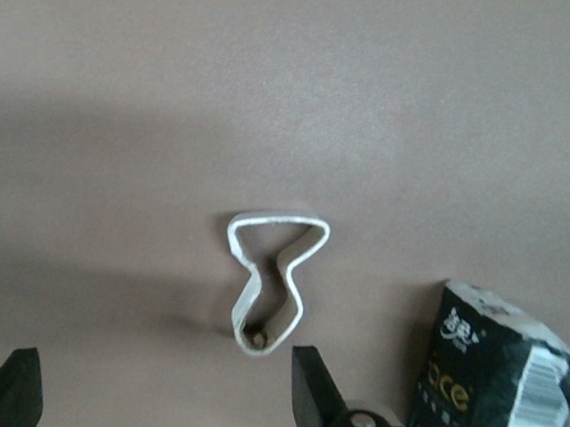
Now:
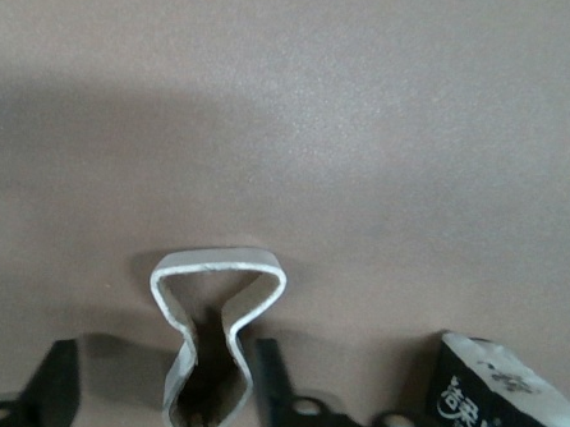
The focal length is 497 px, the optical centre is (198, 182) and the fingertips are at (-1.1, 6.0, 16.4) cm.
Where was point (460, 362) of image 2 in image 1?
[458, 298]
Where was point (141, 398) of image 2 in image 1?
[214, 322]
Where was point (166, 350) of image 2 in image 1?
[235, 284]
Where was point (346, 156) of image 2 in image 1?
[374, 142]
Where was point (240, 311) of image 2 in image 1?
[295, 254]
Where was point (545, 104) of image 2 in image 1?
[527, 106]
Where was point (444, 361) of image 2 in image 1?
[446, 299]
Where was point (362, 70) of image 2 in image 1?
[387, 78]
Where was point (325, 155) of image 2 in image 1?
[358, 141]
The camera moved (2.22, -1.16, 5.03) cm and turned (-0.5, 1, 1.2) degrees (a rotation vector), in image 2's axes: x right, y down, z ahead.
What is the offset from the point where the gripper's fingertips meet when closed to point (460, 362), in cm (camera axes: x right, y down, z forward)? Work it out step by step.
In image 1: (458, 298)
Lens distortion: small
Without the rotation = (458, 298) rotated by (0.5, -1, -1.2) degrees = (449, 287)
Parallax in y = 287 - 362 = -75 px
Pixels from centre = 287 - 182 = 105 px
Depth = (focal length * move down - pixels from centre * move ahead) / parallax = (497 * (-1.16) - 105 * 5.03) / (-75) = (-576.52 - 528.15) / (-75) = -1104.67 / (-75) = 14.7 cm
Right of the camera ≈ 7.9 cm
Down from the camera ≈ 5.4 cm
Offset = (right, down, depth) - fingertips = (7.9, 5.4, 14.7) - (-1.1, 6.0, 16.4) = (9.0, -0.6, -1.7) cm
If I closed now, would that point be between the fingertips? no
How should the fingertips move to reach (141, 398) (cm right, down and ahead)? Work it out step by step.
In image 1: (214, 322)
Lens distortion: small
Without the rotation = (214, 322) rotated by (0.5, -1, -1.2) degrees = (208, 317)
Parallax in y = 317 - 398 = -81 px
Pixels from centre = 317 - 182 = 135 px
Depth = (focal length * move down - pixels from centre * move ahead) / parallax = (497 * (-1.16) - 135 * 5.03) / (-81) = (-576.52 - 679.05) / (-81) = -1255.57 / (-81) = 15.5 cm
Right of the camera = (x - centre x) * depth / focal length = (141 - 198) * 15.5 / 497 = -1.8 cm
Down from the camera = (y - centre y) * depth / focal length = (398 - 182) * 15.5 / 497 = 6.7 cm
Offset = (right, down, depth) - fingertips = (-1.8, 6.7, 15.5) - (-1.1, 6.0, 16.4) = (-0.7, 0.7, -0.9) cm
If I closed now, would that point be between the fingertips? yes
